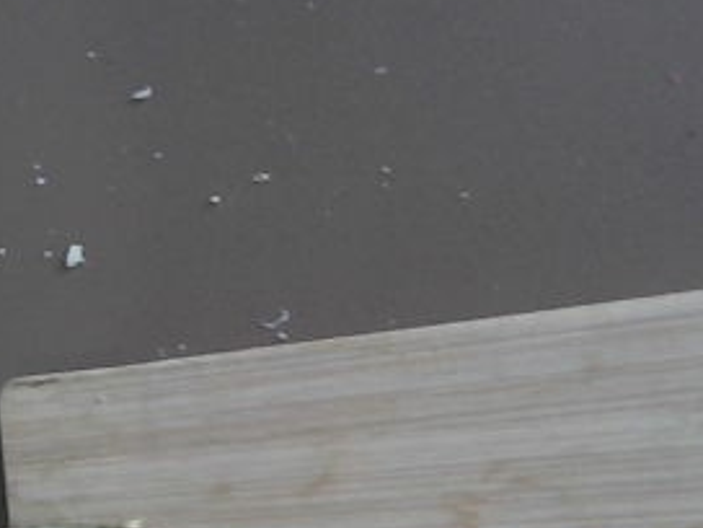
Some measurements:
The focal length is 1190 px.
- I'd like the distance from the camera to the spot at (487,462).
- Approximately 20.7 centimetres.
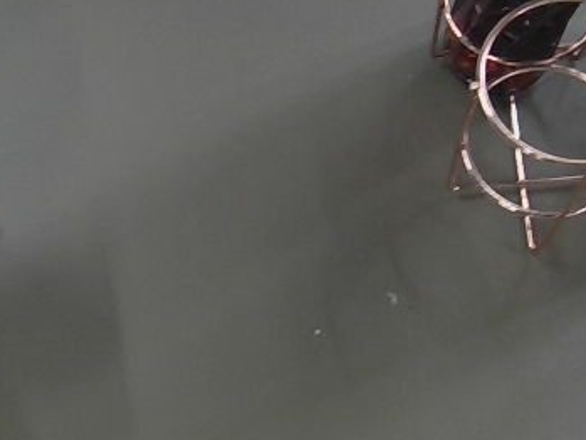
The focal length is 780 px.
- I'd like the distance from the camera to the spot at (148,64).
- Approximately 50.3 centimetres.
